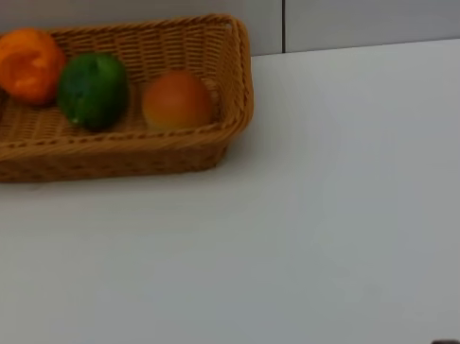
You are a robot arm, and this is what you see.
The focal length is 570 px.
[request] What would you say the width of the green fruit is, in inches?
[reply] 2.6 inches.
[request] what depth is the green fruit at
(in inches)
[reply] 21.2 inches.
